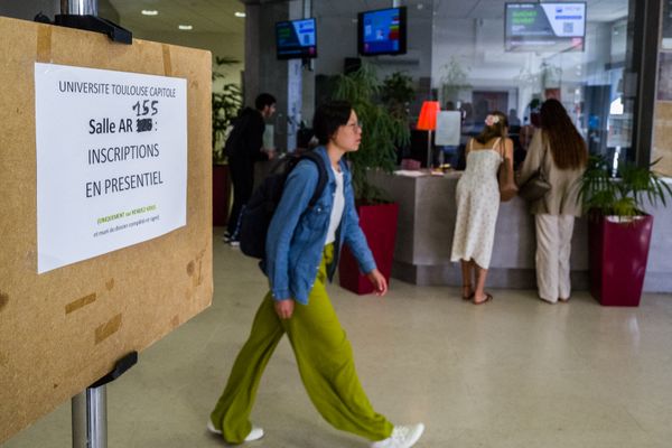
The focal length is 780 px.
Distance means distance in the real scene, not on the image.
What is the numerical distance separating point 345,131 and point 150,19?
12.2 m

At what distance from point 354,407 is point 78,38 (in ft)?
7.72

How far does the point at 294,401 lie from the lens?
3.89m

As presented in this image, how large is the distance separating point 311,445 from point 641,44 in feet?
18.0

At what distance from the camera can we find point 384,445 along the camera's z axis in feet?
10.6

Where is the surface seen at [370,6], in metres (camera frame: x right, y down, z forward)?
(0.43, -2.72, 9.76)

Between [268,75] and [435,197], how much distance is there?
4775 mm

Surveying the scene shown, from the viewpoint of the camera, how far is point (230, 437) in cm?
334

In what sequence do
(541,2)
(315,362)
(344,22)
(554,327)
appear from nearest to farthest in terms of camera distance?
1. (315,362)
2. (554,327)
3. (541,2)
4. (344,22)

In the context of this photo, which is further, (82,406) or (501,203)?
(501,203)

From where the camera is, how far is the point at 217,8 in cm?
1295

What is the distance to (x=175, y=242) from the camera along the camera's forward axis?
135cm

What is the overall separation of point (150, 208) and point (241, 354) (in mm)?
2151

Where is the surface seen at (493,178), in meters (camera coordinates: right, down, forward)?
(1.21, -0.35, 6.00)

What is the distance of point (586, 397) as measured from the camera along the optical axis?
404 centimetres

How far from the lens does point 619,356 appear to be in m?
4.78

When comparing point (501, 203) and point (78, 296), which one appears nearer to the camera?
point (78, 296)

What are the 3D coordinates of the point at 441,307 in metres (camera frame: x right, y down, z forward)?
(0.81, 0.64, 5.94)

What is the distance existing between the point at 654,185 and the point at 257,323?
175 inches

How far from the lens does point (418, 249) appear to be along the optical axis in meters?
6.68

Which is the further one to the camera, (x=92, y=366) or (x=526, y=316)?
(x=526, y=316)

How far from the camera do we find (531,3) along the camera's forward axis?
8.43 m

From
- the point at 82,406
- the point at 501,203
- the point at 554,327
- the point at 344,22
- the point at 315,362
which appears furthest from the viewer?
the point at 344,22
